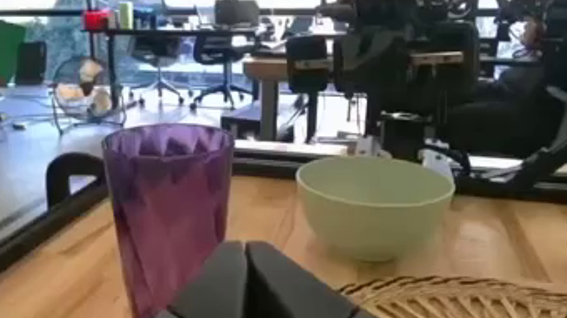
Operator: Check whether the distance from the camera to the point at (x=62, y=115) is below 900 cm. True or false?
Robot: True.
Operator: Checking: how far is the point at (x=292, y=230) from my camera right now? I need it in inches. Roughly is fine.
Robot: 24 in.
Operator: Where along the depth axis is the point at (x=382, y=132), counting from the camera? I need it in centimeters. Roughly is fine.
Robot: About 73 cm.
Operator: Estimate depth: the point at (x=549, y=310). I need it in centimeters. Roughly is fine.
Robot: Roughly 47 cm from the viewpoint.
